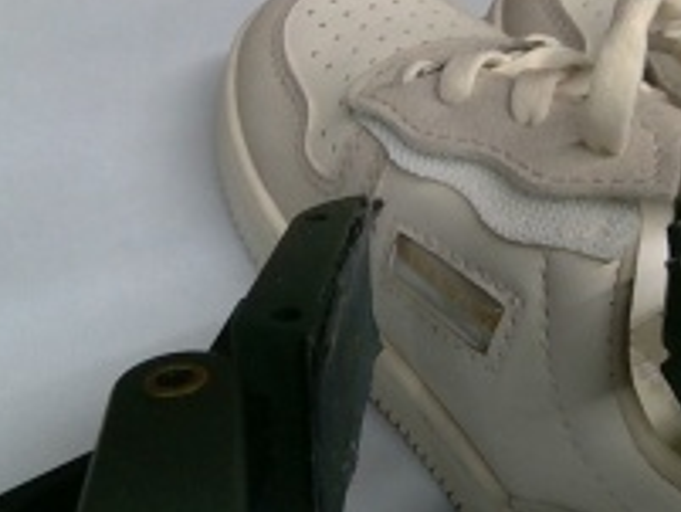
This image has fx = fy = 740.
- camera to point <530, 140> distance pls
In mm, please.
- 99 mm
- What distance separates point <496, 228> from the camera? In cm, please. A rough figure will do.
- 10 cm
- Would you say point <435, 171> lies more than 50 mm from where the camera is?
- Yep
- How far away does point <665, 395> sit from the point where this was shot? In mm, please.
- 87 mm
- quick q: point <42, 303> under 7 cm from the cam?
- Nope
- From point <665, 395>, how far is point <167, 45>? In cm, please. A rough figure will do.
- 15 cm
